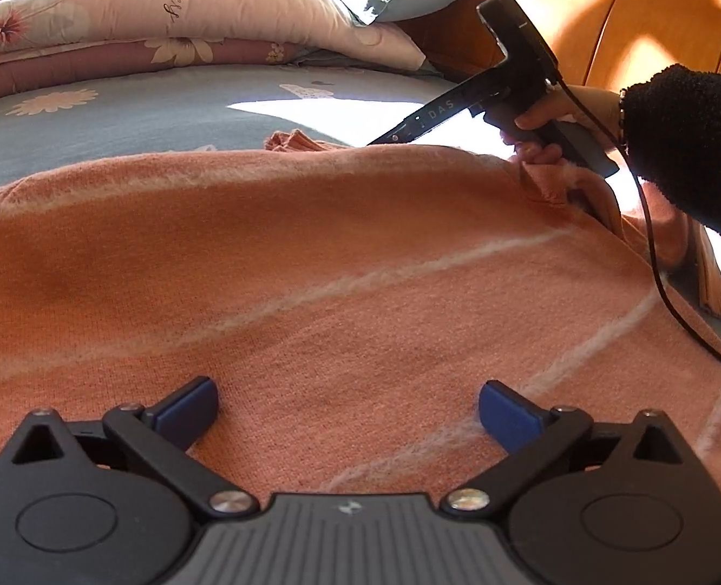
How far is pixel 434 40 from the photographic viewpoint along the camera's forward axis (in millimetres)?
932

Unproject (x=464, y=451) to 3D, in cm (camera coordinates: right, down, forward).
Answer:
(3.8, 5.8, 13.5)

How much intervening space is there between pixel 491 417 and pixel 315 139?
31.6cm

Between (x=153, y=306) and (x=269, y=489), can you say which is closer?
(x=269, y=489)

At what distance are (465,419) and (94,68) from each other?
807 mm

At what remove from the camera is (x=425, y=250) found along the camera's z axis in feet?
0.743

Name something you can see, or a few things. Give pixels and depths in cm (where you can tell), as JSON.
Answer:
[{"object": "wooden headboard", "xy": [651, 21]}, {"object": "orange knit sweater", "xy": [300, 259], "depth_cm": 19.8}, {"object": "grey-blue bed sheet", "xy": [138, 113], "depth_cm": 38.4}, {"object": "folded floral quilt", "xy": [138, 32], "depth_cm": 53.9}]

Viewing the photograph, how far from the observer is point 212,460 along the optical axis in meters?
0.117

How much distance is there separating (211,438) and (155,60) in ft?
2.529

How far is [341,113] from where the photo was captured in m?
0.462

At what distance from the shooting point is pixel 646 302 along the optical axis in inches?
9.31

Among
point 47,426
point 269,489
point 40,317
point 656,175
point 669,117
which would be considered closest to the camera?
point 47,426

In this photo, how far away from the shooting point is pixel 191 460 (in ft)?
0.230

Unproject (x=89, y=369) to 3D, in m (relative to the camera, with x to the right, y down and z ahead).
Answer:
(-0.106, 0.031, 0.130)

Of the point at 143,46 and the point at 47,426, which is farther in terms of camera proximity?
the point at 143,46

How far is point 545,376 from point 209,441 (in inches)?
5.68

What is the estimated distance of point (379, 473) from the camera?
124 millimetres

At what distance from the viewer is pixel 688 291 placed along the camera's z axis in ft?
0.923
